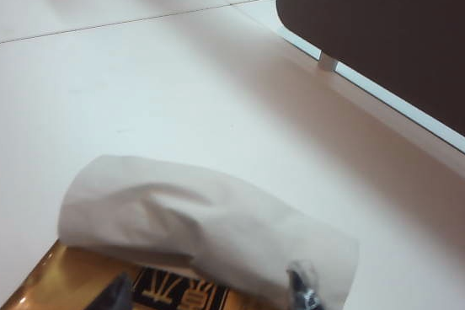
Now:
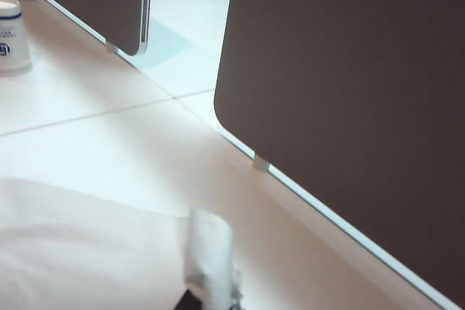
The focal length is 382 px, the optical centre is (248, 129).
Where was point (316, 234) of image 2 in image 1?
[391, 129]
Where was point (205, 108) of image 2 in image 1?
[263, 13]
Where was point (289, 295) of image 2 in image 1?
[368, 179]
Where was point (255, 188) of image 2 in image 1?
[323, 86]
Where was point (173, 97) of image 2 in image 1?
[230, 3]
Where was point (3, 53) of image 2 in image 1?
out of view
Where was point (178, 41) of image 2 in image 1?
out of view
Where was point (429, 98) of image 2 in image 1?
out of view
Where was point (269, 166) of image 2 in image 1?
[336, 66]
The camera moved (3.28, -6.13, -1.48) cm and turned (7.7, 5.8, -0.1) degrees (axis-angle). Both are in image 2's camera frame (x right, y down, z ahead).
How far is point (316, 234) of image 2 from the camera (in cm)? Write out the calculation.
Same point in image 1: (391, 129)
Lens distortion: small
Corrected for the turn = (391, 129) rotated by (-7.7, -5.8, 0.1) degrees = (349, 180)
Parallax in y = 180 − 234 = -54 px
Pixels from centre = 180 − 129 = 51 px
Depth = (focal length × move down − pixels from centre × move ahead) ÷ parallax = (382 × (-6.13) − 51 × (-1.48)) ÷ (-54) = (-2341.66 − (-75.48)) ÷ (-54) = -2266.18 ÷ (-54) = 42.0 cm
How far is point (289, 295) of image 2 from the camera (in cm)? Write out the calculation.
Same point in image 1: (368, 179)
Lens distortion: small
Corrected for the turn = (368, 179) rotated by (-7.7, -5.8, 0.1) degrees = (329, 231)
Parallax in y = 231 − 295 = -64 px
Pixels from centre = 231 − 129 = 102 px
Depth = (focal length × move down − pixels from centre × move ahead) ÷ parallax = (382 × (-6.13) − 102 × (-1.48)) ÷ (-64) = (-2341.66 − (-150.96)) ÷ (-64) = -2190.7 ÷ (-64) = 34.2 cm
